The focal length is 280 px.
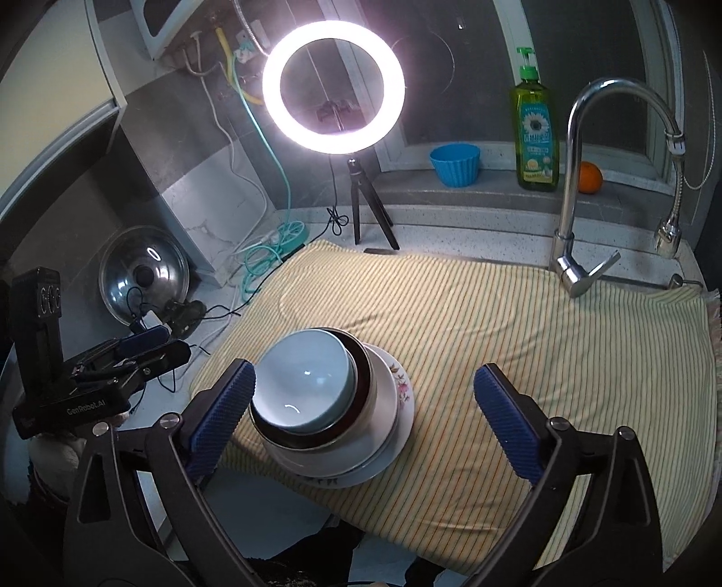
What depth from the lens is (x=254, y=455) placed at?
1.061ft

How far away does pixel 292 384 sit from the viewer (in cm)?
25.3

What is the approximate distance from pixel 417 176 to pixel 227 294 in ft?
1.893

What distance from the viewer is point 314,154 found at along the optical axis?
62.5 centimetres

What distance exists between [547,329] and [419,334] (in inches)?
7.21

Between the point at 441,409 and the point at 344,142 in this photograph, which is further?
the point at 344,142

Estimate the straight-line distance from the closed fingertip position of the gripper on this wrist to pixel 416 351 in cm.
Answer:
25.3

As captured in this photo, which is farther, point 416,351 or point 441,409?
point 416,351

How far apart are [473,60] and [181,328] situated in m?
0.948

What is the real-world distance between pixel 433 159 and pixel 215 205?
58.0 cm

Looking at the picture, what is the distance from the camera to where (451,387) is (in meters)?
0.314

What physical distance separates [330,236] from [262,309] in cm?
27.6

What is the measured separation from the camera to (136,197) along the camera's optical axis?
60.3cm

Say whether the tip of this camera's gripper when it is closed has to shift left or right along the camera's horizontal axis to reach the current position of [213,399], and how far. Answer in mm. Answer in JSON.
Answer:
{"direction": "left", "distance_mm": 54}

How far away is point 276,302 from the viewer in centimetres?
53.8

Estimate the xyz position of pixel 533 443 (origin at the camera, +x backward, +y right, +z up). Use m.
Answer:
(-0.062, 0.051, -0.047)

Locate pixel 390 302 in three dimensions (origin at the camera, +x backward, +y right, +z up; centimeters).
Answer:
(-44.4, 4.4, -2.6)

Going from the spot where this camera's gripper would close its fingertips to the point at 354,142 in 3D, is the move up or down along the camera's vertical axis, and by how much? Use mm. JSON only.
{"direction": "up", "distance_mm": 292}

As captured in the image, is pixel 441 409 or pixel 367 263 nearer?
pixel 441 409

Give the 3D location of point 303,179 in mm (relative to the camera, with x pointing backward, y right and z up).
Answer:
(-708, -161, 290)

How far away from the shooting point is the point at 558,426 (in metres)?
0.063

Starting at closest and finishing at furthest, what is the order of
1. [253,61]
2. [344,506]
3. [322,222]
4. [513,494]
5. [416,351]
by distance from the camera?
[513,494], [344,506], [416,351], [253,61], [322,222]

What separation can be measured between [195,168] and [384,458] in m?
0.763

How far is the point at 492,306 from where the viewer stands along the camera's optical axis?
37.4cm

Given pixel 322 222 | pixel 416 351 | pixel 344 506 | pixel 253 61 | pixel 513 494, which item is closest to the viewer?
pixel 513 494

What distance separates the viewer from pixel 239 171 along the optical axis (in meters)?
0.718

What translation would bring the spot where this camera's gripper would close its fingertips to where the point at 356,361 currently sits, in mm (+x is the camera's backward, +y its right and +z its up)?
(-138, -7, -38)
